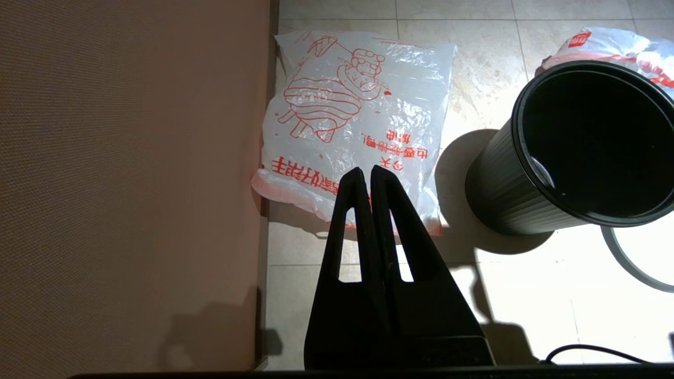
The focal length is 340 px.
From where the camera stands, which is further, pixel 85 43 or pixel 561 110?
pixel 561 110

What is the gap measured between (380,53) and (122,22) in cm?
63.6

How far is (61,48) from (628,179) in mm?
742

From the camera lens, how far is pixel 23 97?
0.171 m

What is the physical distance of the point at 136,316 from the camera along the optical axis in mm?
266

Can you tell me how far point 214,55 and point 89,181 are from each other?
0.268m

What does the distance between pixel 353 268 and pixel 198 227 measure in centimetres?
41.9

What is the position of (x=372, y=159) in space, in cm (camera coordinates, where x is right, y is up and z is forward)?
(6.7, 6.8, 68.3)

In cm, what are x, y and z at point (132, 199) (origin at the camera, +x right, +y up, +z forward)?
(-15.3, -0.4, 25.7)

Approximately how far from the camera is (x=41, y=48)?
0.179m

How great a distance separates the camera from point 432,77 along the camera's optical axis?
31.00 inches

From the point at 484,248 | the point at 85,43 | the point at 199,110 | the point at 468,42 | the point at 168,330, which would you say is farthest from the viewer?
the point at 468,42

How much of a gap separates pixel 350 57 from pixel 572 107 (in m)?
0.436

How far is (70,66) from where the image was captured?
198mm

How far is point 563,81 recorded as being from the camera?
0.564m

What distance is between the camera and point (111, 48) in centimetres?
23.0

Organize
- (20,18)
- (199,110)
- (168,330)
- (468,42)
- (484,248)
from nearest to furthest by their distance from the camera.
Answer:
(20,18), (168,330), (199,110), (484,248), (468,42)

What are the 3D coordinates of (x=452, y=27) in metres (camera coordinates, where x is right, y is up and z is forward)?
(0.315, 0.460, 0.956)

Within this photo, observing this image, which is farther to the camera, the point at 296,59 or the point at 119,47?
the point at 296,59

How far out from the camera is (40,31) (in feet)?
0.587

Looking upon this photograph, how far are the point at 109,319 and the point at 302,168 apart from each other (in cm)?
40.3

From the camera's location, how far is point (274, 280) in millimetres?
736

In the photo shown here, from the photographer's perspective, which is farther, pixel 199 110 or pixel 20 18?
pixel 199 110
